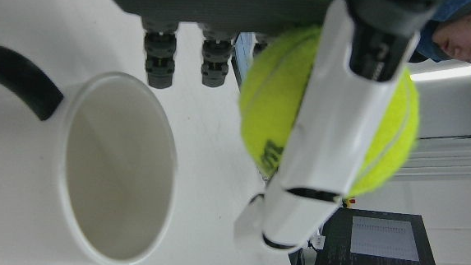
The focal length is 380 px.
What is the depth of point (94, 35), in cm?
30.3
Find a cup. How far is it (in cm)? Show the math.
Location: (45, 185)
Opposite edges: (70, 86), (70, 261)
Size in the image = 261 − 86 = 175 px
Physical size ≈ 7.5 cm
Distance from the camera = focal length × physical size ÷ size in the image = 380 × 7.5 ÷ 175 = 16.3 cm
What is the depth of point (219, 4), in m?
0.094
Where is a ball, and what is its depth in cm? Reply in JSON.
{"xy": [274, 86], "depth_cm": 10.8}
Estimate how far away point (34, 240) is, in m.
0.163
